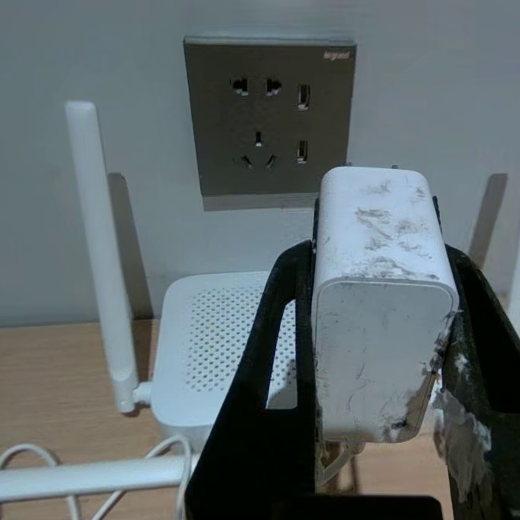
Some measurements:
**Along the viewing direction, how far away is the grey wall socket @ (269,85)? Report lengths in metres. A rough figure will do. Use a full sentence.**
The camera is separated from the grey wall socket @ (269,85) by 0.26 m.

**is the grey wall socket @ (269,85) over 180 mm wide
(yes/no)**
No.

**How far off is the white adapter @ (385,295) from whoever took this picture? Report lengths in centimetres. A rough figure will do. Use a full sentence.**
The white adapter @ (385,295) appears at a camera distance of 9 cm.

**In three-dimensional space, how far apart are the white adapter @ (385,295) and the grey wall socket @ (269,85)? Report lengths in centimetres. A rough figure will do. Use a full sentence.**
A straight line from the white adapter @ (385,295) to the grey wall socket @ (269,85) would be 20 cm long.

